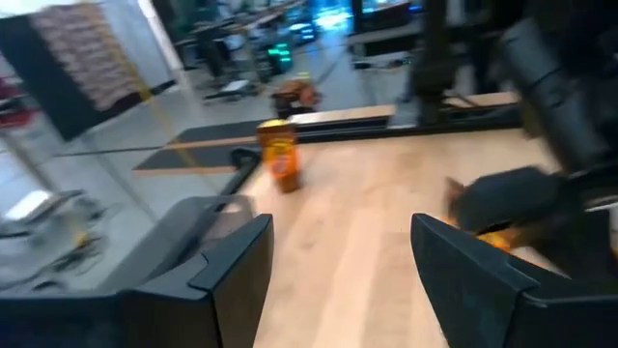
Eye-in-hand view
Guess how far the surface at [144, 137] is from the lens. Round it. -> approximately 442 cm
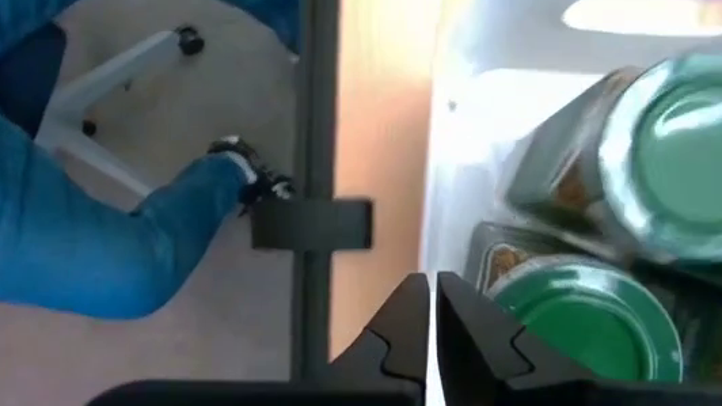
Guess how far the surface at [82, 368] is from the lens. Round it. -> approximately 109 cm
